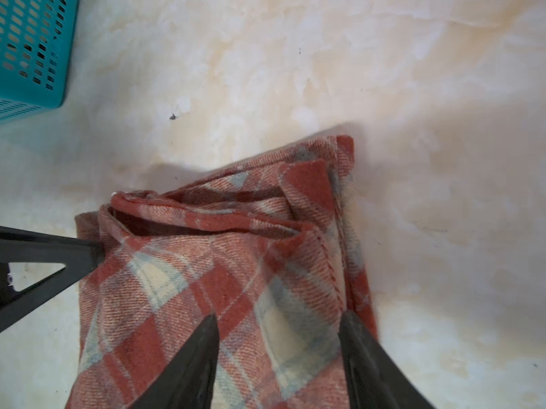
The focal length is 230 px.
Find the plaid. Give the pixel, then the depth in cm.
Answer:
(226, 276), 15.4 cm

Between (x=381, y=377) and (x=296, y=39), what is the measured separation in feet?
0.673

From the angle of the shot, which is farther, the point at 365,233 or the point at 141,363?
the point at 141,363

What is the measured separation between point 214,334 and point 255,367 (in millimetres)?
71

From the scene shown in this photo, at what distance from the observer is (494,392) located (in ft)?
0.381

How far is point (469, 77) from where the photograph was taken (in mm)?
129

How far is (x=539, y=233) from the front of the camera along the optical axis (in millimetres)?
113

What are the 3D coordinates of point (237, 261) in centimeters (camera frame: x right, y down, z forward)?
(-2.2, 3.3, 14.7)

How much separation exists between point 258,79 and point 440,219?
0.541ft

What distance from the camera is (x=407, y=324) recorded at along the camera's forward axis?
0.439 ft

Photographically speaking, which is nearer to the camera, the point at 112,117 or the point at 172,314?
the point at 172,314

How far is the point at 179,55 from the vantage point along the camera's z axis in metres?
0.234

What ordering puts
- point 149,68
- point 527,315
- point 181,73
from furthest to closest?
point 149,68
point 181,73
point 527,315

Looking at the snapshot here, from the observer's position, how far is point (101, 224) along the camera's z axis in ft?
0.623

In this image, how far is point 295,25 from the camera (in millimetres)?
181

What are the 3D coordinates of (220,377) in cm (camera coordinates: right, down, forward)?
(-3.4, 10.5, 15.5)

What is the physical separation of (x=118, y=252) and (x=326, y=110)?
0.191 metres

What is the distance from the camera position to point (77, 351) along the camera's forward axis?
26.0 centimetres

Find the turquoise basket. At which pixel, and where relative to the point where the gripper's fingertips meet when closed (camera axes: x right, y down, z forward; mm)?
[13, 53], offset (-299, -210, 169)
